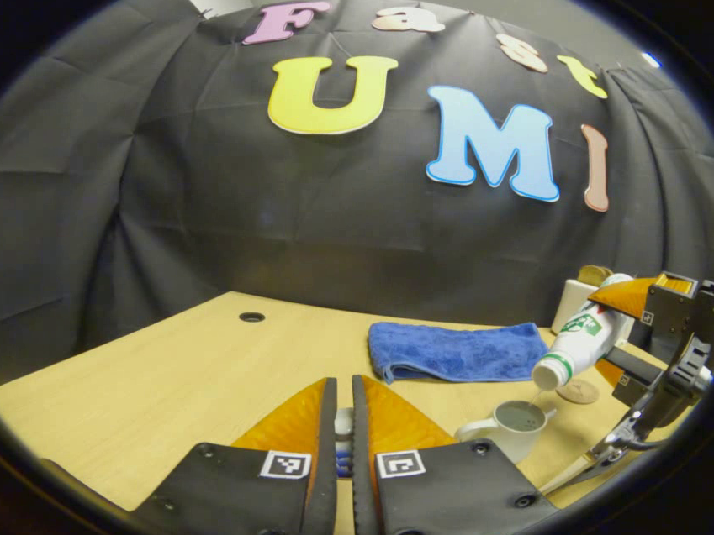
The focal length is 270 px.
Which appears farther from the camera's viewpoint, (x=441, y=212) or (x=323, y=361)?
(x=441, y=212)

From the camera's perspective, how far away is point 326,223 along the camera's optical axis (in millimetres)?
668

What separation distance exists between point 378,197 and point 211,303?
53.0 cm

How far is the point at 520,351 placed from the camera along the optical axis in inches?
16.50

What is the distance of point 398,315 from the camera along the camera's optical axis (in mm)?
696

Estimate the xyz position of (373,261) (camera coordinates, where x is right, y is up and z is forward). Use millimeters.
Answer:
(43, 17, 675)

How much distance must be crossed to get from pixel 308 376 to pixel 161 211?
67.8 centimetres

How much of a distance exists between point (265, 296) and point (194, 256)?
10.15 inches

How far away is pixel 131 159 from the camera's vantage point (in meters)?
0.55

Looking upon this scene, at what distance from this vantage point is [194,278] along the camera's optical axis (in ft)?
2.32

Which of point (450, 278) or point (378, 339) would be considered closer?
point (378, 339)

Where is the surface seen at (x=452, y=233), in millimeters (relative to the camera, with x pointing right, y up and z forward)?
(244, 97, 639)

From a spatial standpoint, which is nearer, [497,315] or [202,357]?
[202,357]

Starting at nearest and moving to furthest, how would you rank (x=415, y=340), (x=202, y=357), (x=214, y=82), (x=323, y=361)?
(x=202, y=357) → (x=323, y=361) → (x=415, y=340) → (x=214, y=82)

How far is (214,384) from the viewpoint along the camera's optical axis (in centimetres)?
28.8

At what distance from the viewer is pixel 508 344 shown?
1.455 ft

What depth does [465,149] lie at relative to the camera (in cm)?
59.7

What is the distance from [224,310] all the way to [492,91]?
102.9cm

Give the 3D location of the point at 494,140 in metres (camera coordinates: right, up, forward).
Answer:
(0.381, 0.385, 0.579)

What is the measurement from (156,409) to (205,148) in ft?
2.37

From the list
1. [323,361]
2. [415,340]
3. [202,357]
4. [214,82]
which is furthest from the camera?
[214,82]

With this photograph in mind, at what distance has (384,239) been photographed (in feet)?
2.17

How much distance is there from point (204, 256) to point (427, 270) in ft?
2.06
